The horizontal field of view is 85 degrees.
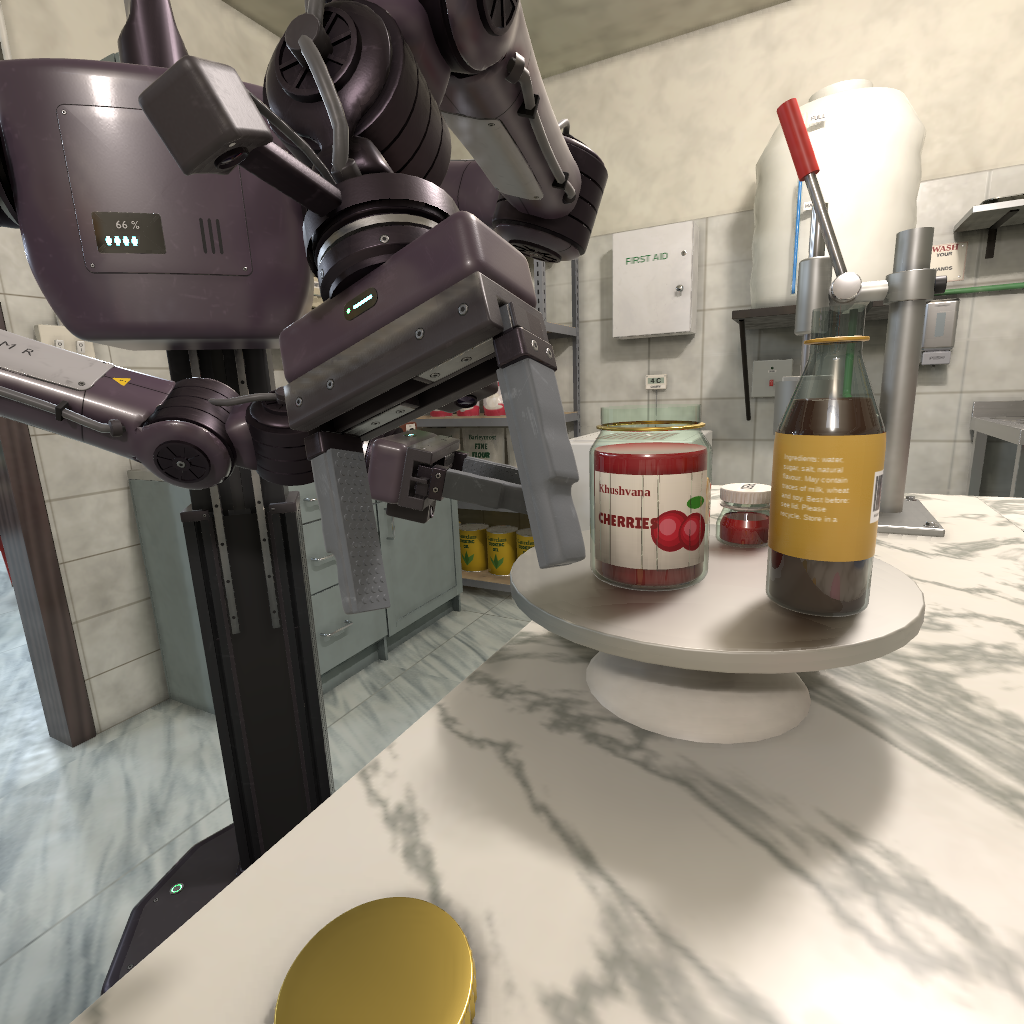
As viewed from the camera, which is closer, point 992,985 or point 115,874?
point 992,985

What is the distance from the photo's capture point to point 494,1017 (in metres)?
0.201

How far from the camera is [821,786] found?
0.308 m

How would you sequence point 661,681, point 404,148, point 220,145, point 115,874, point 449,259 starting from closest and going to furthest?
point 220,145, point 449,259, point 404,148, point 661,681, point 115,874

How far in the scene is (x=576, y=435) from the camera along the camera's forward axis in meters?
3.007

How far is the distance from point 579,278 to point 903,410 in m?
2.277

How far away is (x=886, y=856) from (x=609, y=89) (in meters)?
3.168

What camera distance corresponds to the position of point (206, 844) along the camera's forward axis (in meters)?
1.059

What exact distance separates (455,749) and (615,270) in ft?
8.653

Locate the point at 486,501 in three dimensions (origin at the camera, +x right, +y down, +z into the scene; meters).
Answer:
(-0.020, -0.008, 0.428)

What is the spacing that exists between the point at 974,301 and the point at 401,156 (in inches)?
107.32

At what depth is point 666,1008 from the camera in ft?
0.662

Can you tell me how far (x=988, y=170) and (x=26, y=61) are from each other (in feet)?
9.246

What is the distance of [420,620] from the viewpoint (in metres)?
2.581

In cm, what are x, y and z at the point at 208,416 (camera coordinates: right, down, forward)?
(-23.9, -7.5, 44.0)

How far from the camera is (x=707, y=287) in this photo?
257.5 cm

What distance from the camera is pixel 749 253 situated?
2470 mm

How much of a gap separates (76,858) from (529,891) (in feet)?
5.553

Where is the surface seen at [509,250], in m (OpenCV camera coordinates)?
(-0.001, -0.103, 0.220)

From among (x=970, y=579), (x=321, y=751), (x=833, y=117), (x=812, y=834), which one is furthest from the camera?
(x=833, y=117)

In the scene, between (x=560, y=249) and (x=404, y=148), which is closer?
(x=404, y=148)

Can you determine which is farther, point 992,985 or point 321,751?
point 321,751

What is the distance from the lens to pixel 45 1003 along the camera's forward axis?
3.410 ft
